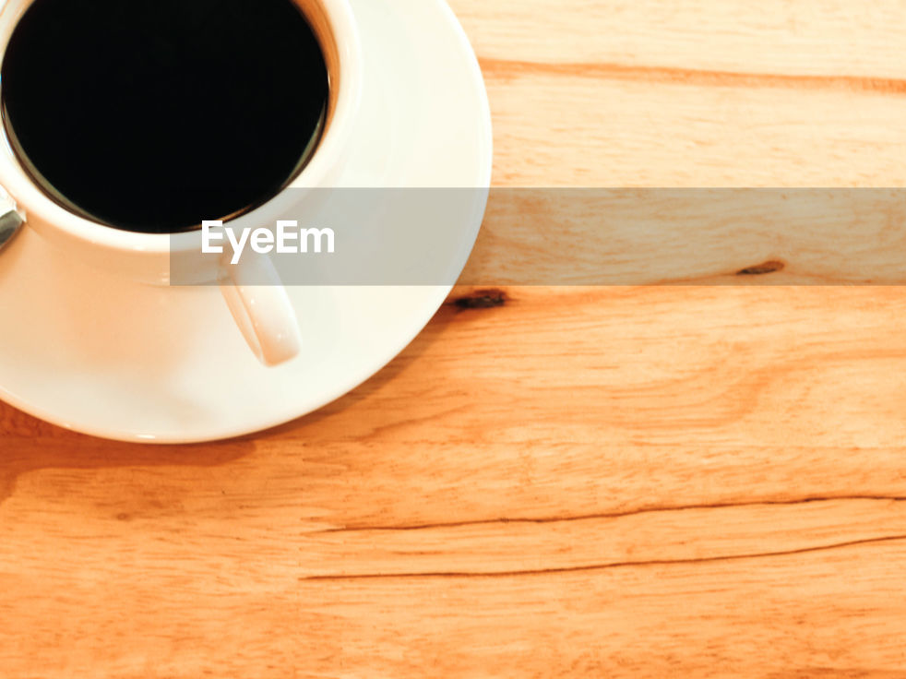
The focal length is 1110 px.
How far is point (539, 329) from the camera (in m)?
0.289
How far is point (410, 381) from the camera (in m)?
0.284
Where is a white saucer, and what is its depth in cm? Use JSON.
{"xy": [186, 331], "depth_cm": 25.6}
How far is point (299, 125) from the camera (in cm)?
25.9
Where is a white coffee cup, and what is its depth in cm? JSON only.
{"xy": [152, 247], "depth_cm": 22.2}
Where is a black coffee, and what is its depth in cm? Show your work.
Pixel: (162, 88)
Edge pixels: (2, 89), (326, 88)
Span in pixels = sqrt((326 - 2)^2 + (89 - 88)^2) = 324 px
Physical span: about 7.6 cm
Depth = focal length * physical span / span in pixels = 1110 * 7.6 / 324 = 26.0 cm
